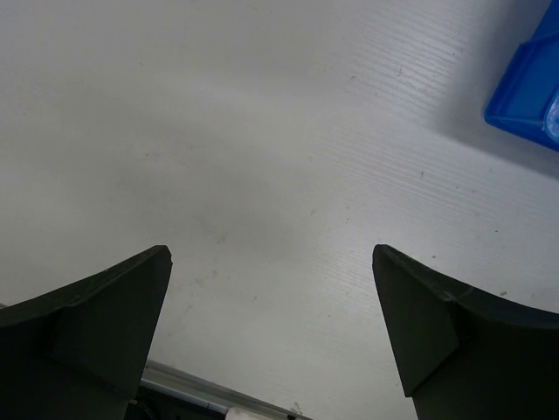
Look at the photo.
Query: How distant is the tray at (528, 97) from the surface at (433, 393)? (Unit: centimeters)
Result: 19.7 cm.
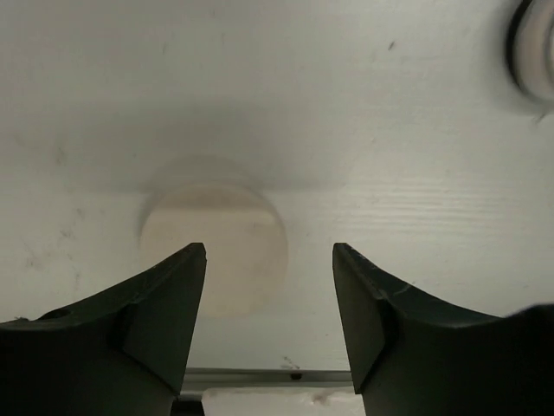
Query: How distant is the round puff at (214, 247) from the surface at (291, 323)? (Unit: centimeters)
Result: 7.5 cm.
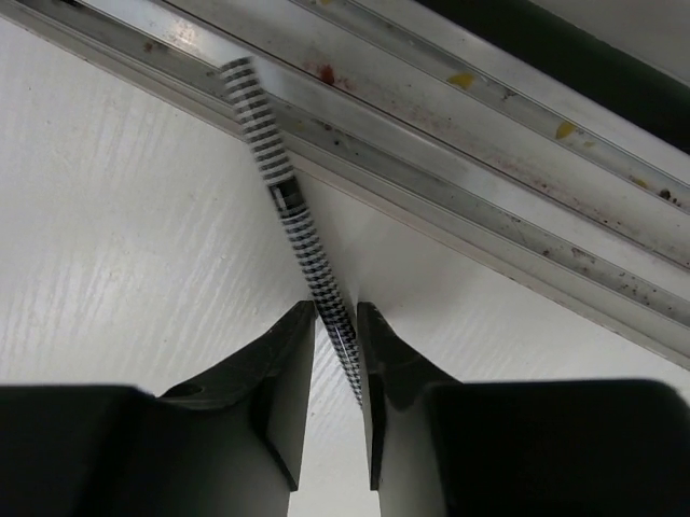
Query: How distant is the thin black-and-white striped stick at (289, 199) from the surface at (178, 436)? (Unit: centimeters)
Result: 9.7 cm.
